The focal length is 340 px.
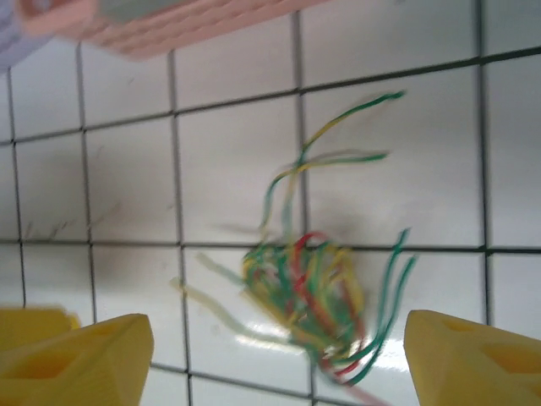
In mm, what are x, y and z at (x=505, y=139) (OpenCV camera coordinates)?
(121, -34, 171)

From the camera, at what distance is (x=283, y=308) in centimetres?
21.7

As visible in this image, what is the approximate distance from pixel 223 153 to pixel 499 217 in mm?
171

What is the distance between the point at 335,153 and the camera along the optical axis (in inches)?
8.10

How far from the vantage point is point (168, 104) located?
0.253 meters

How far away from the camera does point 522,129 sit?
16.8 centimetres

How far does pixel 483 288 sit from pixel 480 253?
1.9 cm

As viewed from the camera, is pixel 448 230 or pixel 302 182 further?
pixel 302 182

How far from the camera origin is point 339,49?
201mm

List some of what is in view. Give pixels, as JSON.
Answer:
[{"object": "cables", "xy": [313, 288]}]

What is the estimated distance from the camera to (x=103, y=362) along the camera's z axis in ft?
0.228

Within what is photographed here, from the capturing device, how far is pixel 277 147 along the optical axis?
0.220 metres

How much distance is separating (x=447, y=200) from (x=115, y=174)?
0.812ft

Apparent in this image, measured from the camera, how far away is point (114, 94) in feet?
0.899

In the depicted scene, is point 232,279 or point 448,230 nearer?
point 448,230

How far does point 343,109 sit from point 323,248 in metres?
0.086

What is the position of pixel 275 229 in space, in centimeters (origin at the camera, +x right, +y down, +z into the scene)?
(0.3, 1.5, 22.4)
